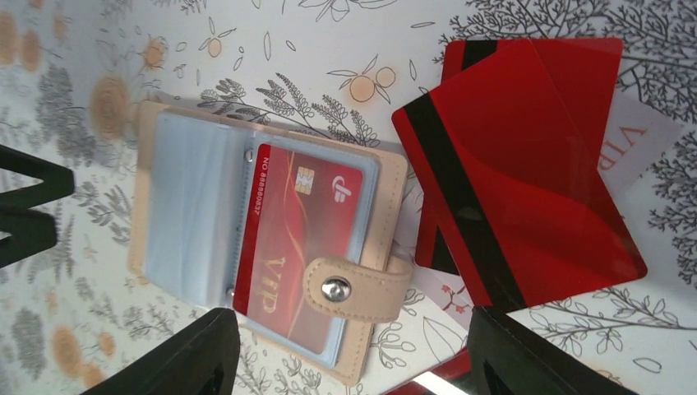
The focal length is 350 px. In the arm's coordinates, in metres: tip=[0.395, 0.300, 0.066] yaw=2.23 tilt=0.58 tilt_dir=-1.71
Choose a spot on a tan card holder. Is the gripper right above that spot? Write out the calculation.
Tan card holder: at (364, 302)
Spot straight below the gripper: (400, 290)
Gap right in the picture ≈ -0.010 m
Gap up in the picture ≈ -0.003 m
Picture right, in the arm's axes = (cos(yaw), sin(yaw)) = (cos(2.23), sin(2.23)) = (-0.612, 0.790)
Picture up, in the arm's axes = (-sin(yaw), cos(yaw)) = (-0.790, -0.612)
Move = gap right · picture right + gap up · picture up = -0.010 · (-0.612, 0.790) + (-0.003) · (-0.790, -0.612) = (0.008, -0.006) m
Goal = tip + move = (0.395, 0.300) + (0.008, -0.006) = (0.403, 0.294) m
Distance to move = √(0.008² + (-0.006)²) = 0.010 m
Lined up (within 0.02 m)? 0.010 < 0.02, so yes
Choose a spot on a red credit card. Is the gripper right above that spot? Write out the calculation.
Red credit card: at (306, 187)
Spot straight below the gripper: (400, 290)
Gap right in the picture ≈ -0.045 m
Gap up in the picture ≈ 0.038 m
Picture right, in the arm's axes = (cos(yaw), sin(yaw)) = (cos(2.23), sin(2.23)) = (-0.612, 0.790)
Picture up, in the arm's axes = (-sin(yaw), cos(yaw)) = (-0.790, -0.612)
Move = gap right · picture right + gap up · picture up = -0.045 · (-0.612, 0.790) + 0.038 · (-0.790, -0.612) = (-0.002, -0.059) m
Goal = tip + move = (0.395, 0.300) + (-0.002, -0.059) = (0.393, 0.241) m
Distance to move = √((-0.002)² + (-0.059)²) = 0.059 m
Lined up (within 0.02 m)? 0.059 ≥ 0.02, so no
